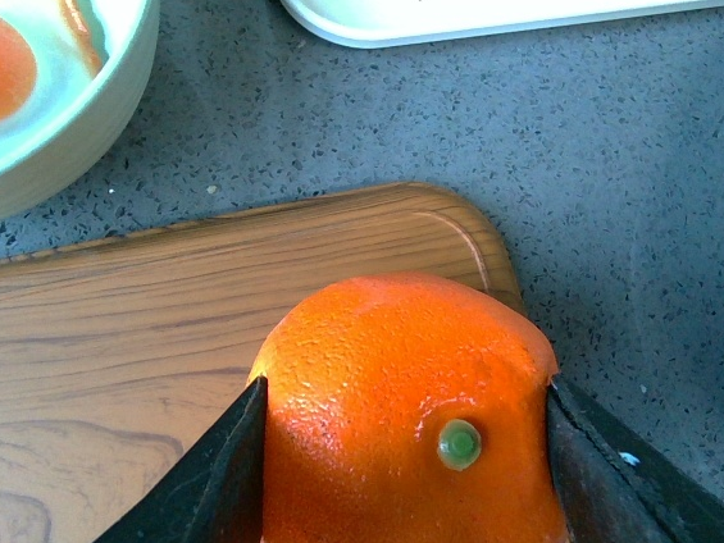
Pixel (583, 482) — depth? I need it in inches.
3.2 in
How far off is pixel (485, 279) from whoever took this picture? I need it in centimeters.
16.4 cm
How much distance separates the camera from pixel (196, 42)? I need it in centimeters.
18.3 cm
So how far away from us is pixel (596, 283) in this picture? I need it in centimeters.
18.6 cm
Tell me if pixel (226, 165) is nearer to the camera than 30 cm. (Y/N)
Y
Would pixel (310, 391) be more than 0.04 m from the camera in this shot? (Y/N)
Y
